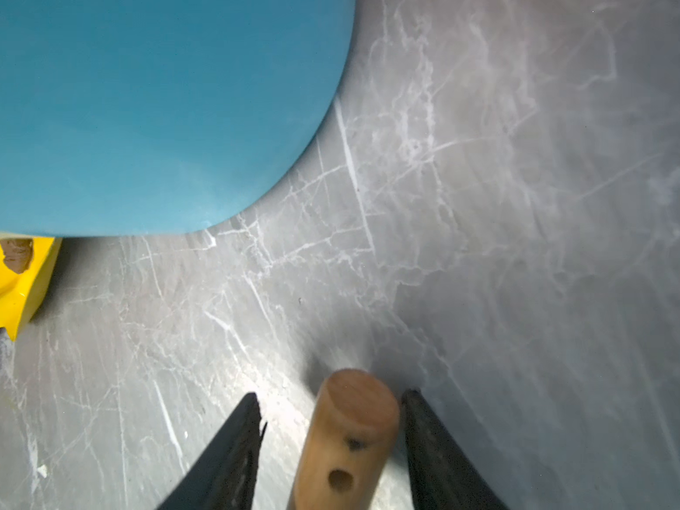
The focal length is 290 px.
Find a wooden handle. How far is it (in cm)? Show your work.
Pixel: (349, 443)
Edge pixels: (307, 435), (387, 457)
Size in the image = sqrt((387 - 307)**2 + (457 - 435)**2) = 83 px
True size ~ 2.2 cm
Depth = focal length * true size / size in the image = 290 * 2.2 / 83 = 7.7 cm
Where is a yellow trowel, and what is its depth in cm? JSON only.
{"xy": [17, 261], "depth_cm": 15.3}
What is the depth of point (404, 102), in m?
0.106
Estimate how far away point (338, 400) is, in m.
0.078
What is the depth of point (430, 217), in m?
0.101
